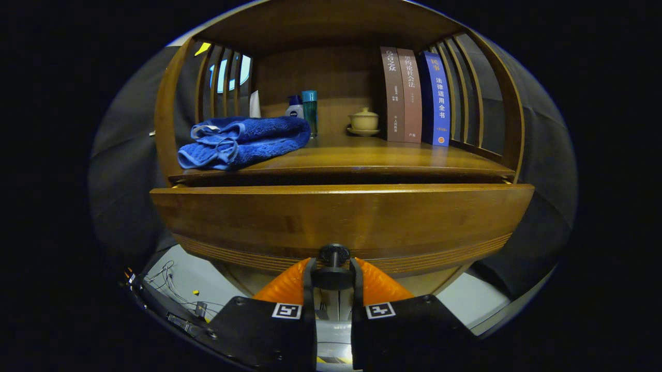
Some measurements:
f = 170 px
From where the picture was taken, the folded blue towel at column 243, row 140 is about 6.7 in away.
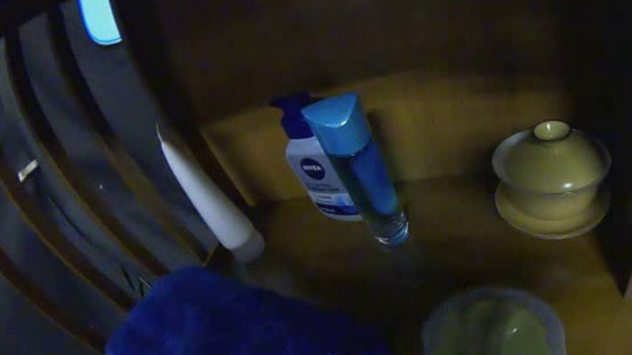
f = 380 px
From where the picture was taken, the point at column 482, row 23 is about 8.9 in away.
